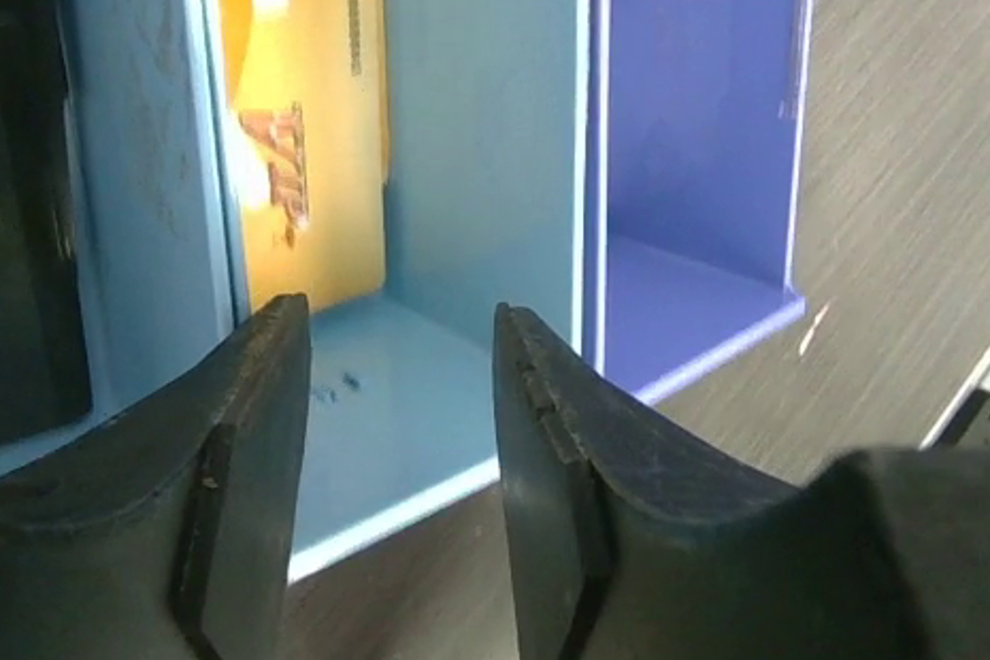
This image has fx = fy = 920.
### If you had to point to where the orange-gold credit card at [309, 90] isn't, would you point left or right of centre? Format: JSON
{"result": "right"}

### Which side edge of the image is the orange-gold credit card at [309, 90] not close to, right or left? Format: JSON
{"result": "right"}

